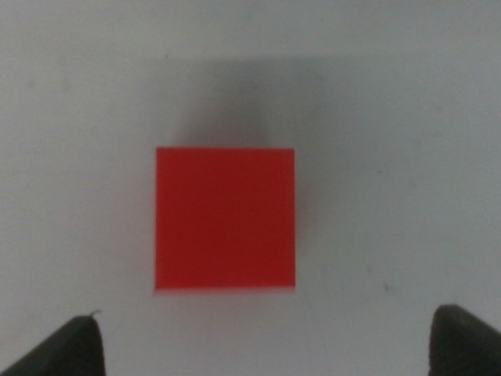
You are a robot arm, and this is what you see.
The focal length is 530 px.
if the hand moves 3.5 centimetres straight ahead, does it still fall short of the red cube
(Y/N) Y
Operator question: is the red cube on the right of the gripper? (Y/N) N
